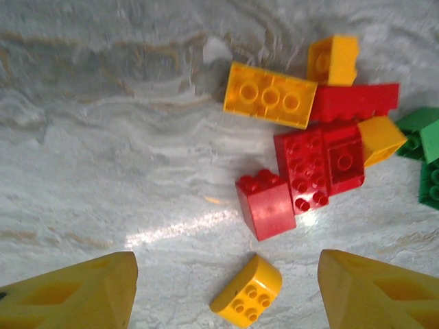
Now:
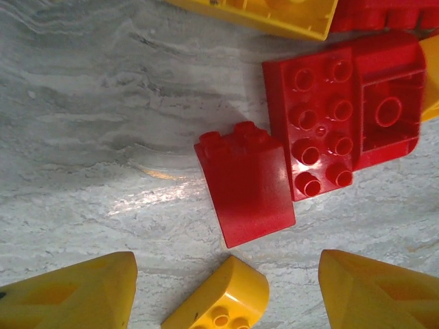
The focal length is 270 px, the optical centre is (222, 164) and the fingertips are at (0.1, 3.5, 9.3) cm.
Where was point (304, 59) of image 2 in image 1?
[296, 136]
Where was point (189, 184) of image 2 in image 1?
[231, 206]
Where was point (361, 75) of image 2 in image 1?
[327, 143]
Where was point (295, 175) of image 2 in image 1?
[295, 199]
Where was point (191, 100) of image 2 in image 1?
[234, 157]
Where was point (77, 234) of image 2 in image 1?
[165, 238]
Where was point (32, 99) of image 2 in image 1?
[152, 160]
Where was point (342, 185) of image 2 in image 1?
[322, 204]
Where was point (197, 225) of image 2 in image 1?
[235, 233]
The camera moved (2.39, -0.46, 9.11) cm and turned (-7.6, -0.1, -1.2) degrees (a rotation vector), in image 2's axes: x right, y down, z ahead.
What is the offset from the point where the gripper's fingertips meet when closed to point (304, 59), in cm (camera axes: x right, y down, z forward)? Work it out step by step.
Same point in image 1: (296, 136)
Lens distortion: small
Corrected for the turn = (296, 136) rotated by (7.6, 0.1, 1.2) degrees = (299, 101)
Parallax in y = 101 - 59 = 42 px
Pixels from centre = 101 - 164 = -63 px
Depth = (focal length * move down - pixels from centre * move ahead) / parallax = (270 * (-0.46) - (-63) * 9.11) / 42 = (-124.2 - (-573.93)) / 42 = 449.73 / 42 = 10.7 cm
Right of the camera = (x - centre x) * depth / focal length = (304 - 222) * 10.7 / 270 = 3.2 cm
Down from the camera = (y - centre y) * depth / focal length = (59 - 164) * 10.7 / 270 = -4.2 cm
From the fingertips = (right, down, depth) - fingertips = (3.2, -4.2, 10.7) - (0.1, 3.5, 9.3) = (3.1, -7.7, 1.4) cm
Would the fingertips close on that exact spot? no
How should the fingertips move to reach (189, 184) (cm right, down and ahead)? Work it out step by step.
Same point in image 1: (231, 206)
Lens distortion: small
Corrected for the turn = (231, 206) rotated by (7.6, 0.1, 1.2) degrees = (231, 170)
Parallax in x = 231 - 189 = 42 px
Pixels from centre = 231 - 222 = 9 px
Depth = (focal length * move right - pixels from centre * move ahead) / parallax = (270 * 2.39 - 9 * 9.11) / 42 = (645.3 - 81.99) / 42 = 563.31 / 42 = 13.4 cm
Right of the camera = (x - centre x) * depth / focal length = (189 - 222) * 13.4 / 270 = -1.6 cm
Down from the camera = (y - centre y) * depth / focal length = (184 - 164) * 13.4 / 270 = 1.0 cm
From the fingertips = (right, down, depth) - fingertips = (-1.6, 1.0, 13.4) - (0.1, 3.5, 9.3) = (-1.7, -2.5, 4.1) cm
Would the fingertips close on that exact spot? no
